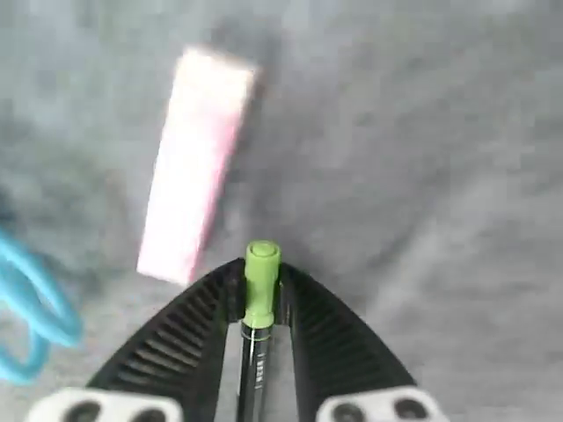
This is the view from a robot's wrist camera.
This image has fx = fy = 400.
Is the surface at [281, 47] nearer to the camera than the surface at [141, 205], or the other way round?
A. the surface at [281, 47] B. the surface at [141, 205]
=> A
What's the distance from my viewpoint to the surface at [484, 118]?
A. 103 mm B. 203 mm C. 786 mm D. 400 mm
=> A
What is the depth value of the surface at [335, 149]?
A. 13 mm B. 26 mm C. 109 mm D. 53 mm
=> C
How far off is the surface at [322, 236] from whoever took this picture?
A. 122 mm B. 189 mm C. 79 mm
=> A
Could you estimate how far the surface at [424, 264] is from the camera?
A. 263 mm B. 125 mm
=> B
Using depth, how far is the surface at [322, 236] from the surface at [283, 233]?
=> 12 mm.
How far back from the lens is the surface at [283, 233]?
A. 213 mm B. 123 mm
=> B
